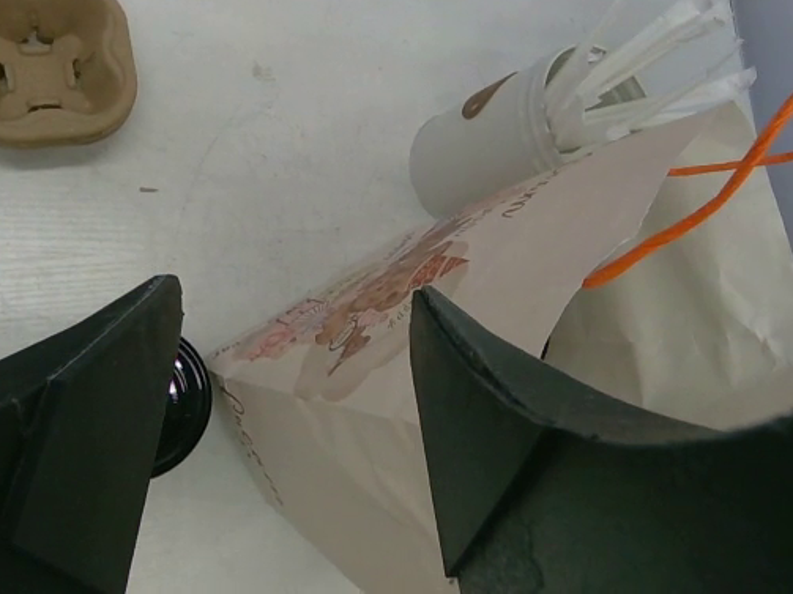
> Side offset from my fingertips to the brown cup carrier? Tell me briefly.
From here, 0.188 m to the left.
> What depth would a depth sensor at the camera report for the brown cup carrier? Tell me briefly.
Somewhere near 0.393 m.
